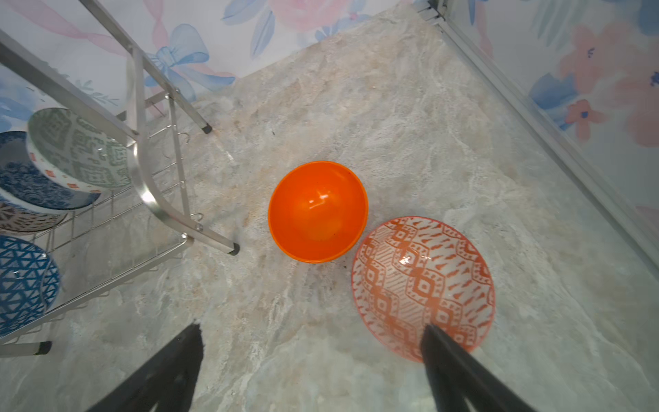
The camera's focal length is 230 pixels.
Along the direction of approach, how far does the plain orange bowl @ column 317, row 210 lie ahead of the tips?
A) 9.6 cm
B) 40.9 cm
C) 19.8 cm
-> C
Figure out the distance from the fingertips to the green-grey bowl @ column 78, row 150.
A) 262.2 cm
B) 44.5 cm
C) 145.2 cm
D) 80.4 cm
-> B
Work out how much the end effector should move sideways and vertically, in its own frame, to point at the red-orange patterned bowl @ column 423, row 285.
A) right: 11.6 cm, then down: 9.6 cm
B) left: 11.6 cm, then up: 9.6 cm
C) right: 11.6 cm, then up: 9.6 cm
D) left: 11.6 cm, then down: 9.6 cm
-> A
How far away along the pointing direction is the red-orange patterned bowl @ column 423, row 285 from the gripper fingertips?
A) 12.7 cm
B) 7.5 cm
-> A
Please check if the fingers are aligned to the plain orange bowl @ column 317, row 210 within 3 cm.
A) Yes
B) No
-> B
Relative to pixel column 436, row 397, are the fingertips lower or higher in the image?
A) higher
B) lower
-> A
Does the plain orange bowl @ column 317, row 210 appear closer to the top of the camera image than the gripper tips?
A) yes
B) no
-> A
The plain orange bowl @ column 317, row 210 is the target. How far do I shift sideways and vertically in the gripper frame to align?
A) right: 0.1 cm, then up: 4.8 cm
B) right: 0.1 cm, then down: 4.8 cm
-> B
